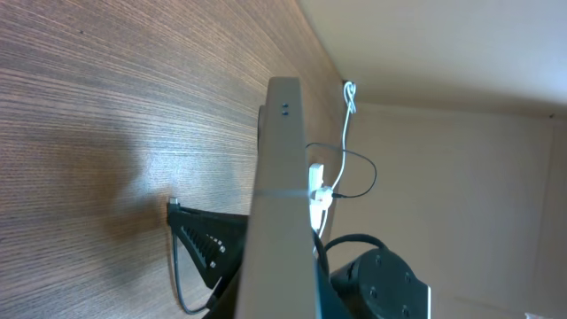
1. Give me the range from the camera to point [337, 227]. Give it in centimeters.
111.9 cm
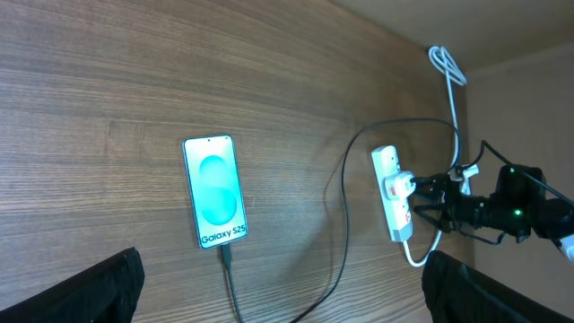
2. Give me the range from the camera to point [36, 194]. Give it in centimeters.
28.4 cm
